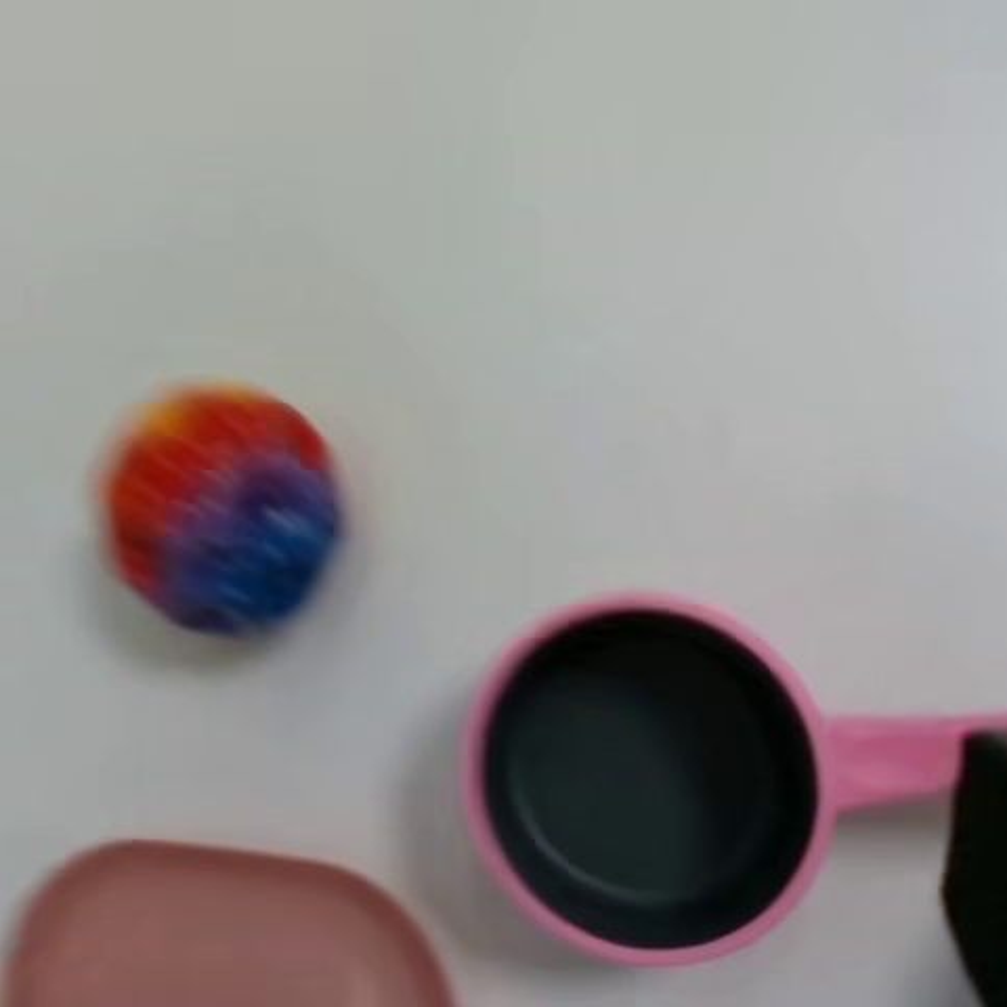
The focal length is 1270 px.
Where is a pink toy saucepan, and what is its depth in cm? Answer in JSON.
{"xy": [657, 775], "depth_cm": 34.3}
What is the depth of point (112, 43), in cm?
41.4
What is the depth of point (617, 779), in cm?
34.4
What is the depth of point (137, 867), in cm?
36.5
